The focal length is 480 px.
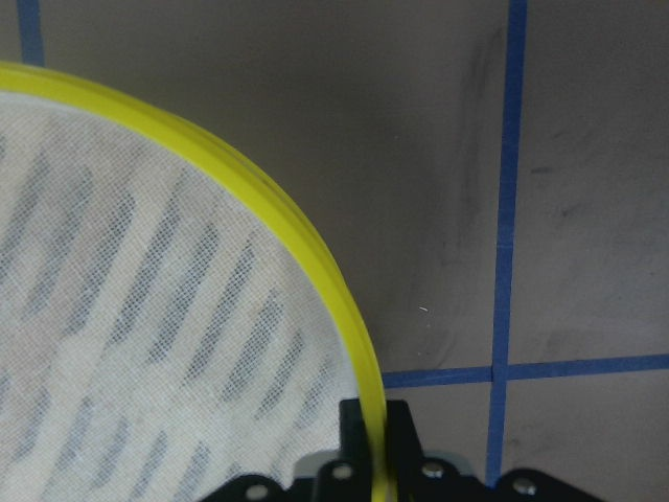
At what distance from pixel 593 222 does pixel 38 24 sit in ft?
1.01

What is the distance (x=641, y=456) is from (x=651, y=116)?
0.21m

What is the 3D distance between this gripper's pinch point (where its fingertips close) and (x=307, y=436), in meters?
0.02

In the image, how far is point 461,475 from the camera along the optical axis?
111mm

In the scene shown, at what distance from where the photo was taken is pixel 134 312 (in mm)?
164

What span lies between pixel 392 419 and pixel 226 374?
6.1 cm

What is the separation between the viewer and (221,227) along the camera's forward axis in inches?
6.16

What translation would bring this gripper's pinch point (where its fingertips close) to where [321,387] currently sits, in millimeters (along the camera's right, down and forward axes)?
(-17, -13, 3)

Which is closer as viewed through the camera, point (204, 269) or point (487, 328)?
point (204, 269)

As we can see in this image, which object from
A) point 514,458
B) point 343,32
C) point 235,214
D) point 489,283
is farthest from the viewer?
point 514,458

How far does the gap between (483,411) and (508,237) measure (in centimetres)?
10.6

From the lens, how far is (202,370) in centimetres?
16.8

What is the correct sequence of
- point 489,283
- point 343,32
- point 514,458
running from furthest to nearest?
point 514,458
point 489,283
point 343,32

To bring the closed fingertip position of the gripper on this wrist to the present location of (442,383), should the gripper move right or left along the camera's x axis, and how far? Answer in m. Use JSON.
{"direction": "right", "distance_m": 0.049}

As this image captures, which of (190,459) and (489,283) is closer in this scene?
(190,459)

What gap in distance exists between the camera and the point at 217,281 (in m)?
0.16

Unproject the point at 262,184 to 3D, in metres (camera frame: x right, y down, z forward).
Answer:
(-0.020, -0.016, 0.126)

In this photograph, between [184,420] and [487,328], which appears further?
[487,328]

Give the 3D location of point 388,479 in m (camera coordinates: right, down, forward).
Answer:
(0.014, 0.070, 0.147)

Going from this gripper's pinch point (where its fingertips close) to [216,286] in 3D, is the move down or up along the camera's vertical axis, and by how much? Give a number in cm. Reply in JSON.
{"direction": "up", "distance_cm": 4.7}

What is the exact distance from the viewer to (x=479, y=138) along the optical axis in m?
0.26

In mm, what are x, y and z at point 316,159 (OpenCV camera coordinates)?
(-13, -46, 253)

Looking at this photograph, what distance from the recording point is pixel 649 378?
302mm

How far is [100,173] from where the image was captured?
0.493 ft

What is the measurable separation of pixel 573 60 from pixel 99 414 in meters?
0.28

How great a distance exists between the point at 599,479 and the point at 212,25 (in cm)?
35.4

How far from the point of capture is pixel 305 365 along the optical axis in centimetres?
16.4
